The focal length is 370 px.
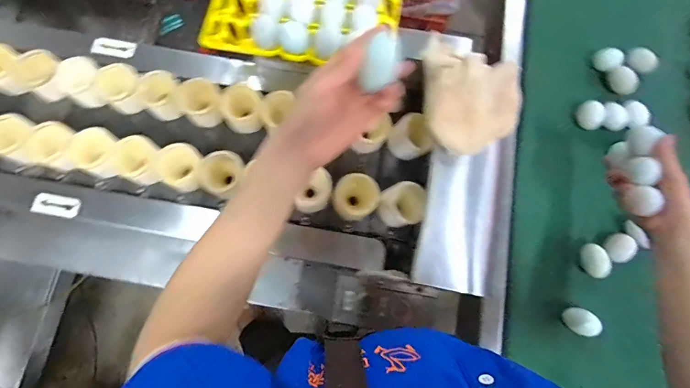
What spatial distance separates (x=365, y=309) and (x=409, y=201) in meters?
0.169

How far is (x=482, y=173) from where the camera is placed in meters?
0.507

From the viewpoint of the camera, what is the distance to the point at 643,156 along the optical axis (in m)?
0.532

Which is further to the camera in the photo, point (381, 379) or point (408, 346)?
point (408, 346)

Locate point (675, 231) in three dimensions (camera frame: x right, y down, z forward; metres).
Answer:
(0.441, 0.050, 0.492)

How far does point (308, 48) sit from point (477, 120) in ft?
0.875

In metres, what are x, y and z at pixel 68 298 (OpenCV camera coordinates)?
(-0.973, 0.369, 1.297)

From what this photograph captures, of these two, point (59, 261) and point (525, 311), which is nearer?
point (525, 311)

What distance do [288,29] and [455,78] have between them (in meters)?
0.253

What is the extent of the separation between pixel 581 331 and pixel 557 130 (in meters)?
0.368

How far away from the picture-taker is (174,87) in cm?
56.3

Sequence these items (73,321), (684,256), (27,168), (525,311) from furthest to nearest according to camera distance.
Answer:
1. (73,321)
2. (525,311)
3. (27,168)
4. (684,256)

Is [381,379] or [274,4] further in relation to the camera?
[274,4]

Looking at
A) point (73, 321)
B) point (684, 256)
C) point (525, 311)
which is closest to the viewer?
point (684, 256)

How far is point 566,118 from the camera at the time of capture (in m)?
0.719

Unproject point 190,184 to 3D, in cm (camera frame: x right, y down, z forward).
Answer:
(-22.3, -1.4, 53.2)

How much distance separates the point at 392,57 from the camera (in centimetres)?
36.3

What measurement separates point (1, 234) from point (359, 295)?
0.725 meters

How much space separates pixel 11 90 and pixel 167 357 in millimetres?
561

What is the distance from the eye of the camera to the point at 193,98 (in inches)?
22.29

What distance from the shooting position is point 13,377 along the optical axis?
121.1cm

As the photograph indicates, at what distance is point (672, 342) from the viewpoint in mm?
464

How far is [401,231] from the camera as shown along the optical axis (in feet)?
1.840
